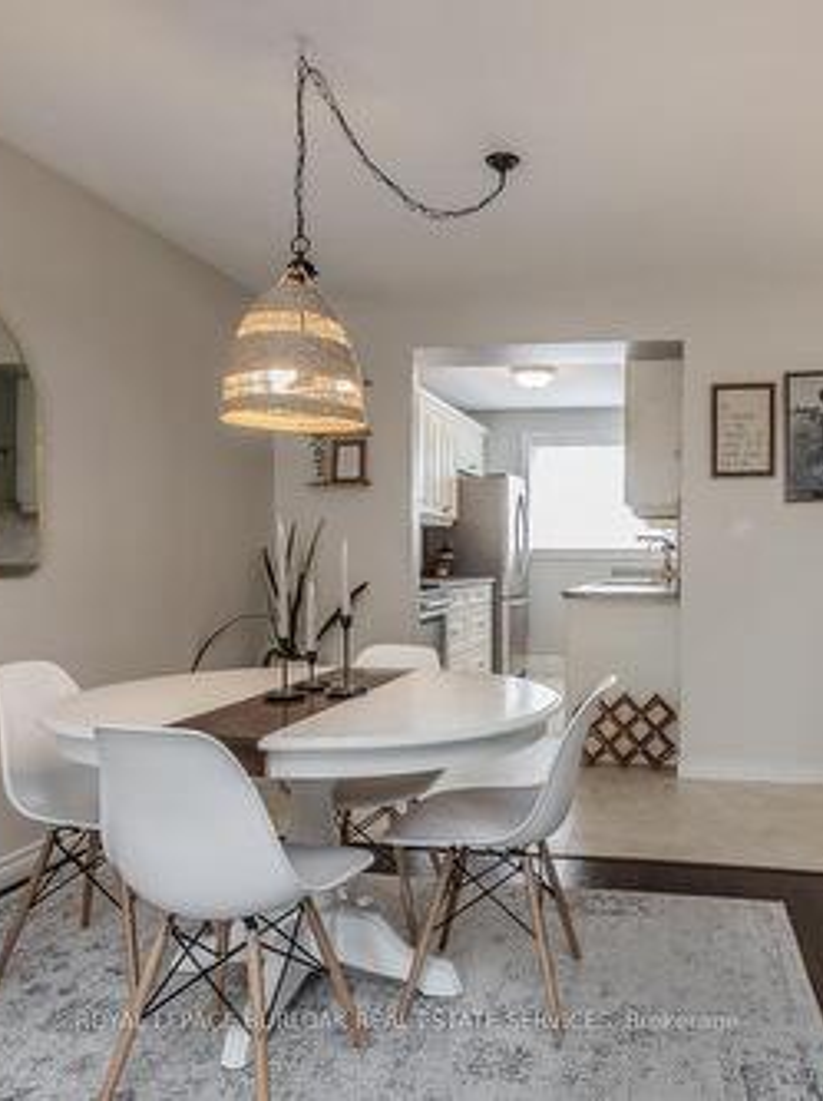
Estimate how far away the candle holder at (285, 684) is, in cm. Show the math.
Endpoints: (285, 657), (285, 705)
Physical size ≈ 12.4 cm
Size in pixels = 705 - 657 = 48 px
Focal length ≈ 960 px
Distance from the camera = focal length · physical size / size in pixels = 960 · 12.4 / 48 = 248.0 cm
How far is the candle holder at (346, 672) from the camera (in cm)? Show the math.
Endpoints: (340, 614), (354, 696)
Physical size ≈ 22.6 cm
Size in pixels = √((354 - 340)² + (696 - 614)²) = 83 px
Distance from the camera = focal length · physical size / size in pixels = 960 · 22.6 / 83 = 261.4 cm
